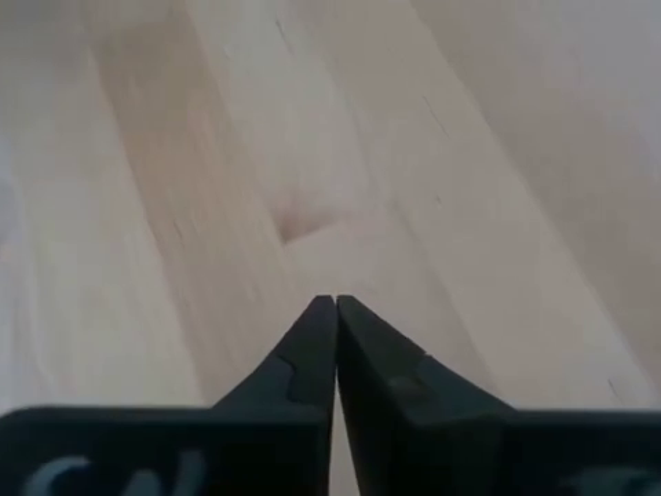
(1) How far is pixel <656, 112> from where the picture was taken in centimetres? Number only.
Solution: 18.0
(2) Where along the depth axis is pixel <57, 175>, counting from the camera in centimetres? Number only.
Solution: 18.3
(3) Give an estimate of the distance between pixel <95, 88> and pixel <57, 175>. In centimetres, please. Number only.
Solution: 4.4
